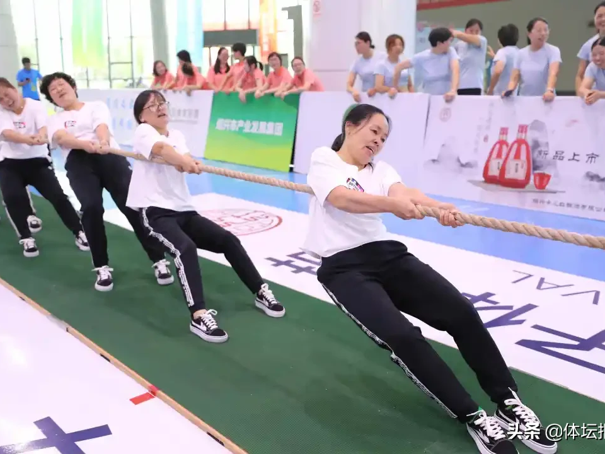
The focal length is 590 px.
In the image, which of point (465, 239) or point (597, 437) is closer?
point (597, 437)

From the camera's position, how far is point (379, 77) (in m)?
6.49

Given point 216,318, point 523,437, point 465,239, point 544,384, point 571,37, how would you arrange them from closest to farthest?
point 523,437, point 544,384, point 216,318, point 465,239, point 571,37

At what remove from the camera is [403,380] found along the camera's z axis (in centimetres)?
257

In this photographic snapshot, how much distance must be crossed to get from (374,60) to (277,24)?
33.9ft

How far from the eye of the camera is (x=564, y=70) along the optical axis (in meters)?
14.9

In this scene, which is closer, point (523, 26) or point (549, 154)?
point (549, 154)

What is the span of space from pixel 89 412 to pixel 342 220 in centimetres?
127

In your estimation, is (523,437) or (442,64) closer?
(523,437)

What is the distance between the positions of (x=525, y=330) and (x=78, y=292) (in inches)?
103

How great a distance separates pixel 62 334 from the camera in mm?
3071

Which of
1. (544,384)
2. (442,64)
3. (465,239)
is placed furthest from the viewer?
(442,64)

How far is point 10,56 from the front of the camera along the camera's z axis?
42.0 ft

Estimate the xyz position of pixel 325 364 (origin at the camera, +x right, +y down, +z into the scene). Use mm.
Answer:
(106, 633, 2728)

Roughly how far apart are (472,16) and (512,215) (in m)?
11.1

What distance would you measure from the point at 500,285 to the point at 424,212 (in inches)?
74.3

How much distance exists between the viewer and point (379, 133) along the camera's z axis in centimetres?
233

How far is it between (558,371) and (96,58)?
16460 mm

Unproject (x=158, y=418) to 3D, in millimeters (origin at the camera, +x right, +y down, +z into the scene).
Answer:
(-564, 749, 2297)

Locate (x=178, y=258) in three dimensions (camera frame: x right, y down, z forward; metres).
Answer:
(-0.65, 0.17, 3.06)

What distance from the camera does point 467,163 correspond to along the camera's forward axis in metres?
5.84

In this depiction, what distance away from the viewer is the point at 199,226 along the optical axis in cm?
328

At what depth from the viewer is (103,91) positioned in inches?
426
